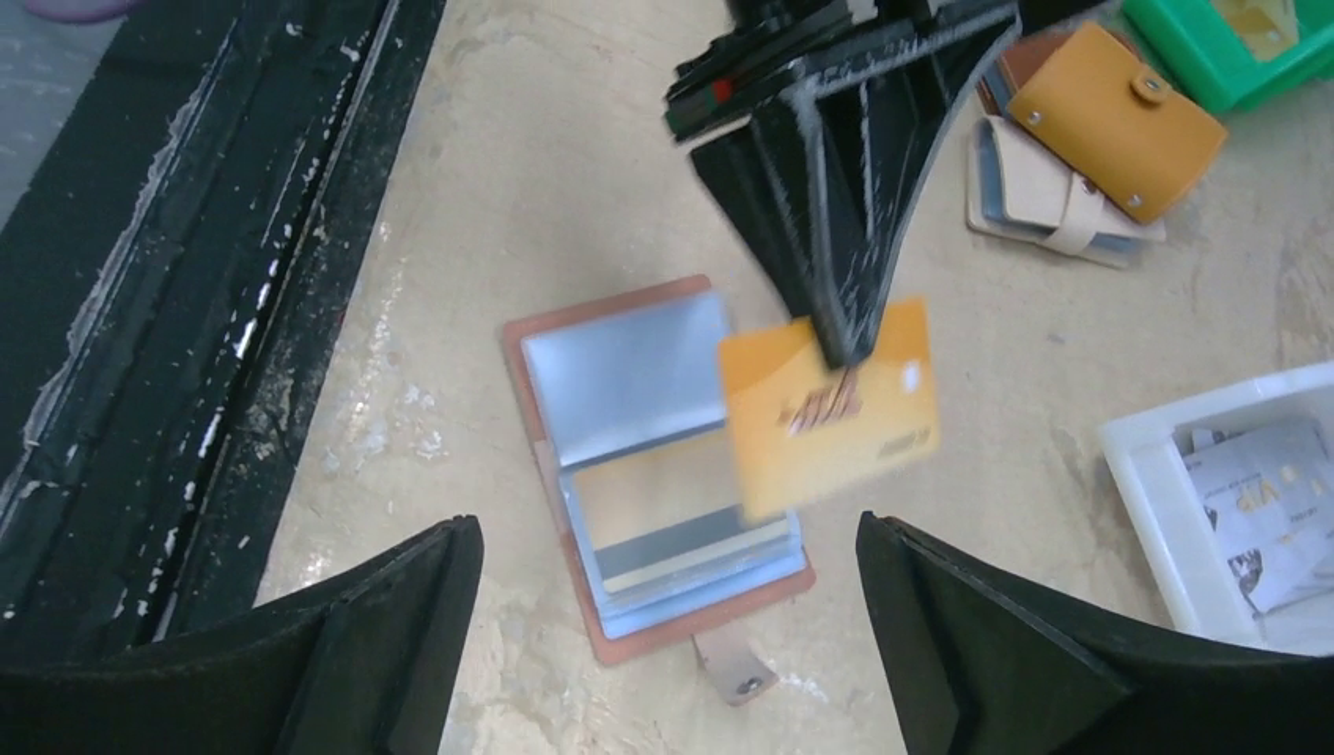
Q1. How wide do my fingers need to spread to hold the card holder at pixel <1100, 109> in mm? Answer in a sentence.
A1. I'd put it at 68 millimetres.

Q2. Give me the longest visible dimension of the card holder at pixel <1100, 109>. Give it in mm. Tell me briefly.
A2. Somewhere around 105 millimetres.

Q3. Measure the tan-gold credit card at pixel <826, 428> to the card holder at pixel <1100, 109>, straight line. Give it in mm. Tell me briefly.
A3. 300 millimetres

